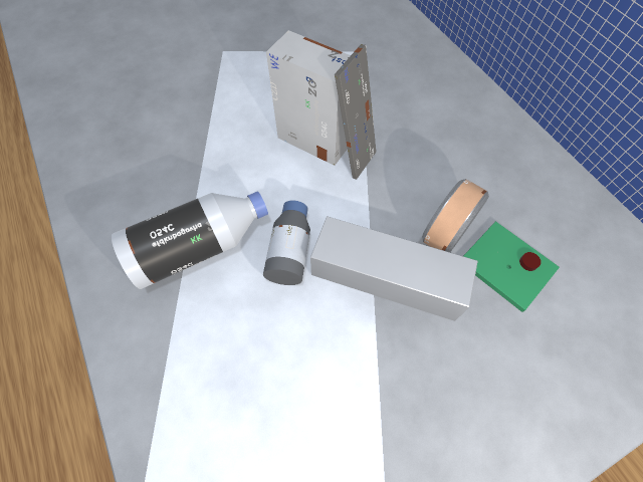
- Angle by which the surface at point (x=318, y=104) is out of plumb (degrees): 0 deg
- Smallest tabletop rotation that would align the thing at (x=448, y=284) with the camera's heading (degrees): 71 deg
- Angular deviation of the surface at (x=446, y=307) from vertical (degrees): 0 deg
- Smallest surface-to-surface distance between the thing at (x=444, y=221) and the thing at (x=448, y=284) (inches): 0.2 inches
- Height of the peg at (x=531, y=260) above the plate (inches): 0.3 inches
